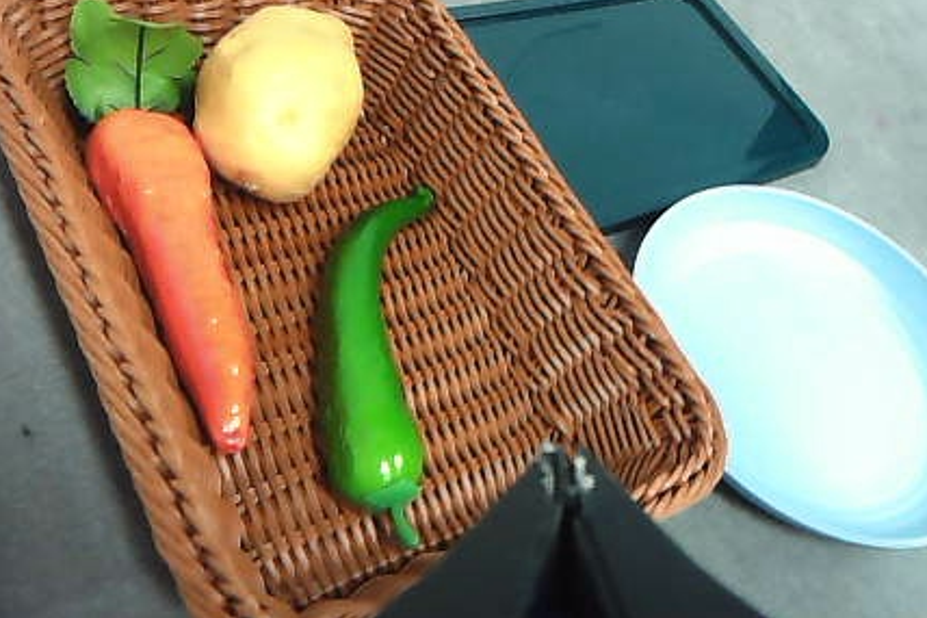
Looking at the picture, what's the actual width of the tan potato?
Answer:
Around 6.2 centimeters across.
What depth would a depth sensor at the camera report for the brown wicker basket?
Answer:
40.2 centimeters or so.
